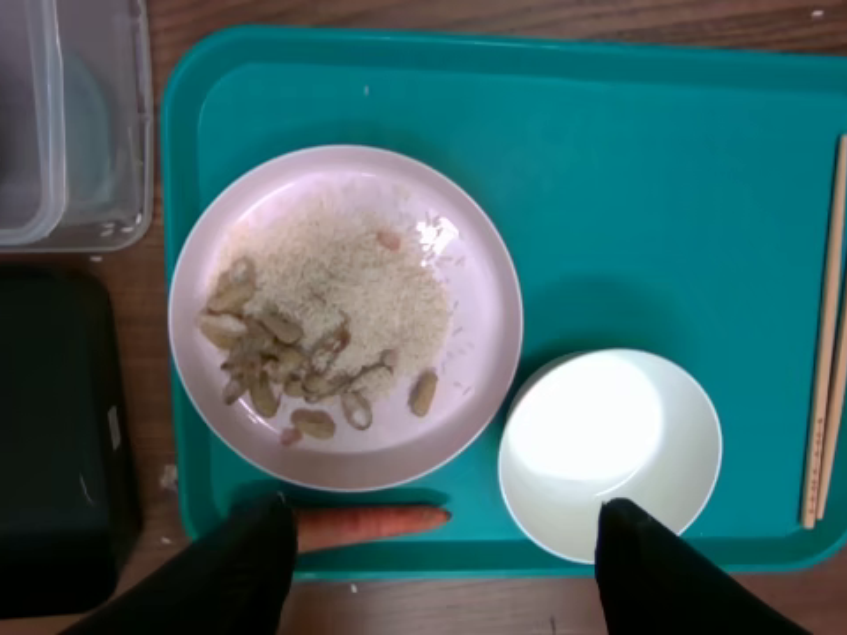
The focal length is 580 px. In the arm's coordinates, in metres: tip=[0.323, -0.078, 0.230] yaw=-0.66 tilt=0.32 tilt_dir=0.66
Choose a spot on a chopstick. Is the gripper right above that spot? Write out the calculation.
Chopstick: pixel (824, 350)
Spot straight below the gripper: (413, 321)
Gap right in the picture ≈ 0.248 m
Gap up in the picture ≈ -0.019 m
Picture right, in the arm's axes = (cos(yaw), sin(yaw)) = (cos(-0.66), sin(-0.66)) = (0.790, -0.613)
Picture up, in the arm's axes = (-sin(yaw), cos(yaw)) = (0.613, 0.790)
Move = gap right × picture right + gap up × picture up = 0.248 × (0.790, -0.613) + (-0.019) × (0.613, 0.790) = (0.184, -0.167) m
Target = tip + move = (0.323, -0.078) + (0.184, -0.167) = (0.507, -0.245) m
Length of the move = √(0.184² + (-0.167)²) = 0.248 m
Lined up (within 0.02 m)? 0.248 ≥ 0.02, so no
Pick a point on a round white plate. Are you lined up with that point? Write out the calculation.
Round white plate: pixel (369, 459)
Spot straight below the gripper: (413, 321)
Gap right in the picture ≈ -0.025 m
Gap up in the picture ≈ -0.080 m
Picture right, in the arm's axes = (cos(yaw), sin(yaw)) = (cos(-0.66), sin(-0.66)) = (0.790, -0.613)
Picture up, in the arm's axes = (-sin(yaw), cos(yaw)) = (0.613, 0.790)
Move = gap right × picture right + gap up × picture up = -0.025 × (0.790, -0.613) + (-0.080) × (0.613, 0.790) = (-0.069, -0.048) m
Target = tip + move = (0.323, -0.078) + (-0.069, -0.048) = (0.254, -0.126) m
Length of the move = √((-0.069)² + (-0.048)²) = 0.084 m
Lined up (within 0.02 m)? 0.084 ≥ 0.02, so no
